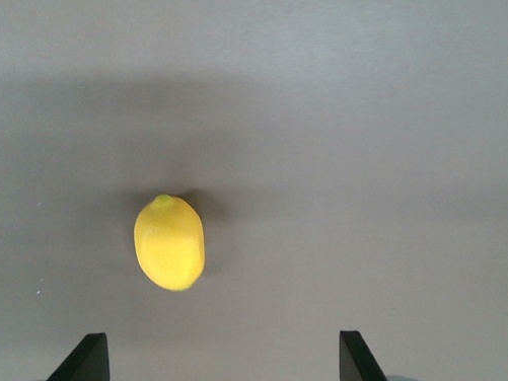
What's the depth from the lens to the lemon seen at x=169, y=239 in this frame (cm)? ~33.0 cm
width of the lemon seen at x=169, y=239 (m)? ~0.058 m
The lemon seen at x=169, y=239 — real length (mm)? ~83 mm
